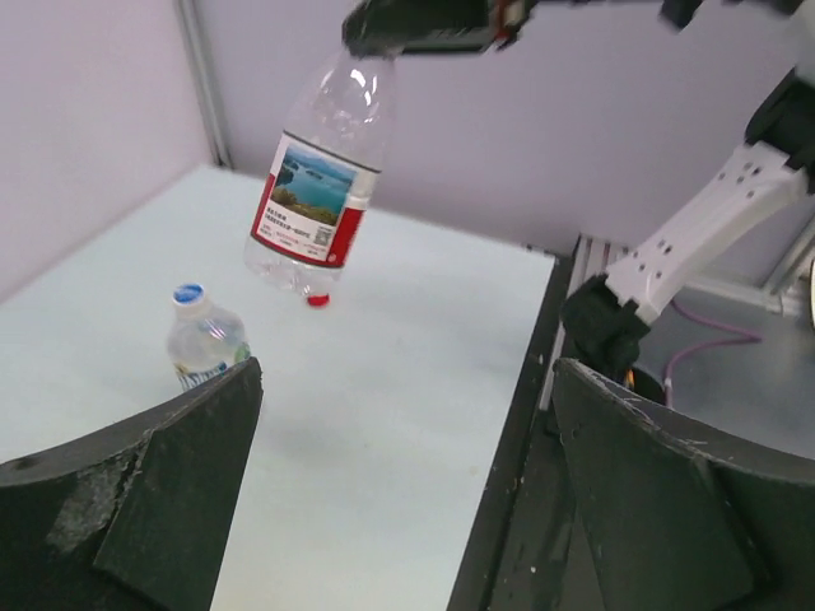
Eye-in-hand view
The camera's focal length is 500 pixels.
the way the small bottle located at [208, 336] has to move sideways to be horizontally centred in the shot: right.
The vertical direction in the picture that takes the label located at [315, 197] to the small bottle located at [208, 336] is down.
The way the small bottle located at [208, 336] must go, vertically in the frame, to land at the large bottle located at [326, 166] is up.
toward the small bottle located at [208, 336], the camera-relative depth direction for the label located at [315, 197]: farther
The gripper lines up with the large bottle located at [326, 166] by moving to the left.
